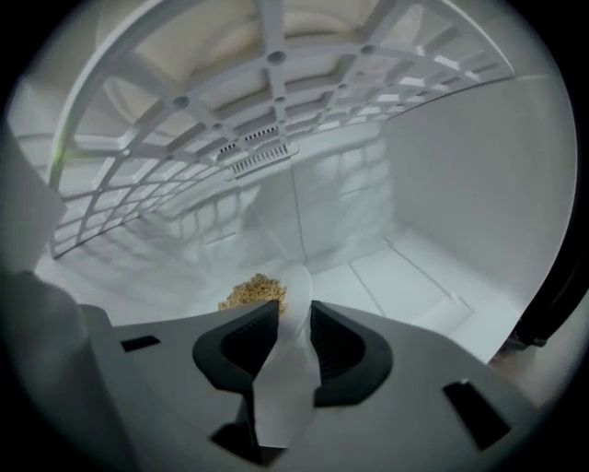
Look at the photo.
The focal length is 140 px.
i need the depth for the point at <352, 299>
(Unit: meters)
0.131 m
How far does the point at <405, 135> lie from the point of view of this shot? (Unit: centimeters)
11.3 cm
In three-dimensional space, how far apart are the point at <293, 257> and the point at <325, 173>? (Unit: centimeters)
12.5 cm
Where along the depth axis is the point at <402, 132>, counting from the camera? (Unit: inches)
4.5 in
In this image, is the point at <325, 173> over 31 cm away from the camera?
nope
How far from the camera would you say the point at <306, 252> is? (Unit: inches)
7.9 in
